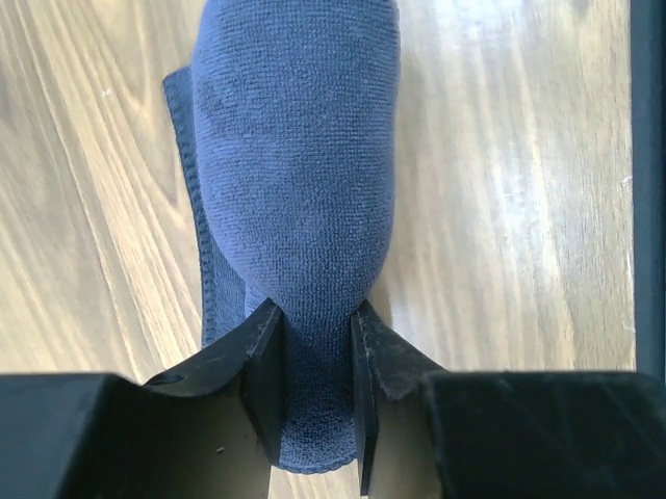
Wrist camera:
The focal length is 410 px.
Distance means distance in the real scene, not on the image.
line length the point at (37,38) to the point at (392,300) - 7.3in.
further back: the point at (54,86) or the point at (526,60) - The point at (54,86).
the point at (158,20) camera depth - 6.3in.
range the point at (122,257) to the point at (534,246) - 7.2in.
